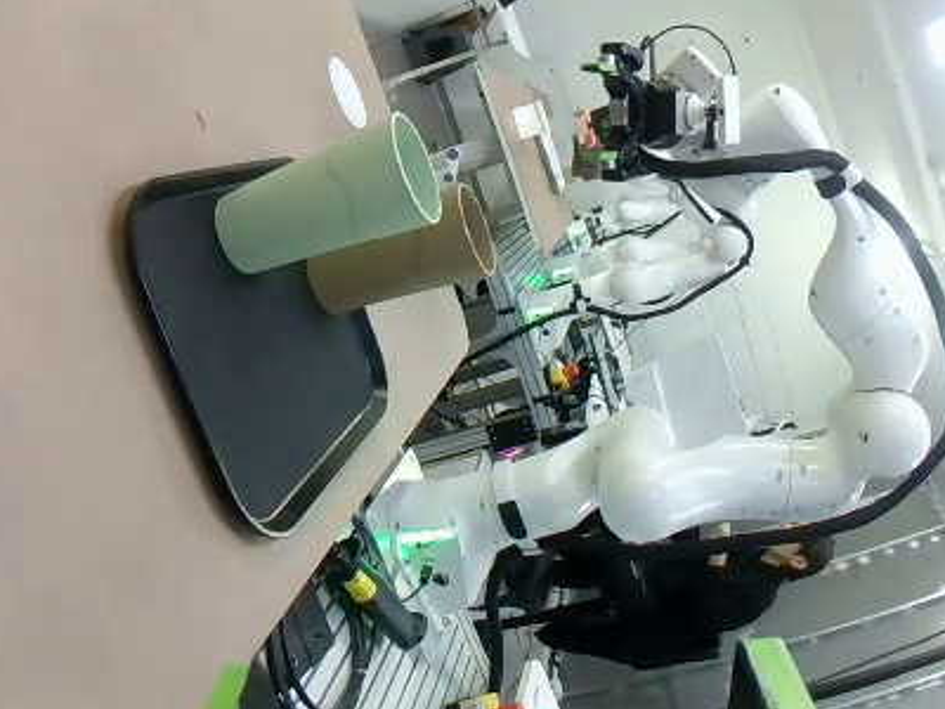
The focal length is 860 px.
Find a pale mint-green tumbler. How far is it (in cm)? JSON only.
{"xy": [365, 187], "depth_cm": 58.2}
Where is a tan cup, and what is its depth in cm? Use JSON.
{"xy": [454, 251], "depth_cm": 71.6}
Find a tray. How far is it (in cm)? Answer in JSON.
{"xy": [279, 381], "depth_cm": 66.4}
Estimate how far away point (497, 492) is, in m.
1.10
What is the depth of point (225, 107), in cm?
69.9
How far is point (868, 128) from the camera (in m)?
4.26
